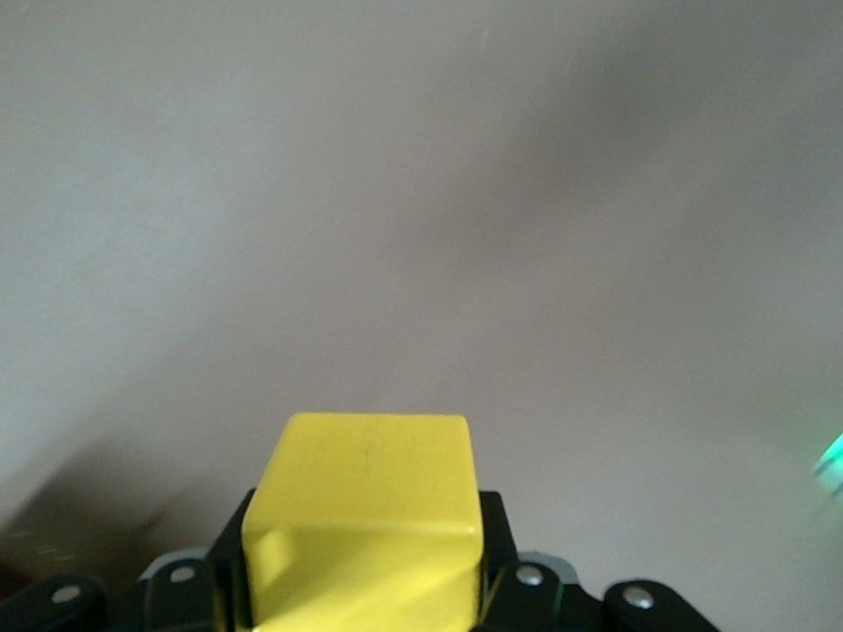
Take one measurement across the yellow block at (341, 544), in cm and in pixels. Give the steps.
Physical size ≈ 5.0 cm
Opposite edges: (244, 544), (481, 544)
Size in pixels = 481 − 244 = 237 px
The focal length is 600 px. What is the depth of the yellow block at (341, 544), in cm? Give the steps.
Distance from the camera = focal length × physical size / size in pixels = 600 × 5.0 / 237 = 12.7 cm
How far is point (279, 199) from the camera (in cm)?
46.4
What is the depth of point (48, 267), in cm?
46.4
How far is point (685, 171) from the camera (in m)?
0.489
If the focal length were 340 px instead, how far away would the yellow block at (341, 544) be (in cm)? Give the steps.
Distance from the camera = focal length × physical size / size in pixels = 340 × 5.0 / 237 = 7.2 cm
